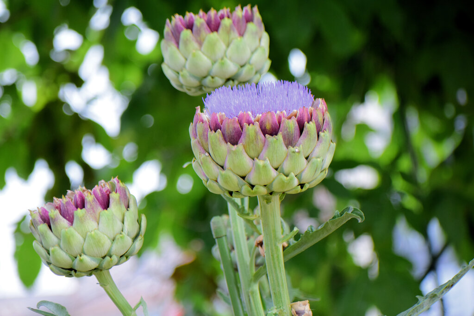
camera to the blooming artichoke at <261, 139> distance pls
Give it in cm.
Its depth is about 54.7 cm.

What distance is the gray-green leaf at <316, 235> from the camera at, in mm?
Its depth is about 580 mm.

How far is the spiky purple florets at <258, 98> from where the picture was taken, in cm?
Close to 58.1 cm.

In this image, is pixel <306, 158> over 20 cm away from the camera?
yes

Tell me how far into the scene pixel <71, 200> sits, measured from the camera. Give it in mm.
About 605 mm.

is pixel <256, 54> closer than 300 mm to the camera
no

